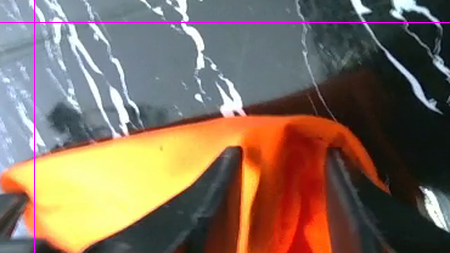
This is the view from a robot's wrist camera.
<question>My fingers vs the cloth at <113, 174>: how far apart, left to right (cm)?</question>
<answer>left 10.8 cm</answer>
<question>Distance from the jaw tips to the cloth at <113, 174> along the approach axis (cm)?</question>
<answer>about 7.3 cm</answer>
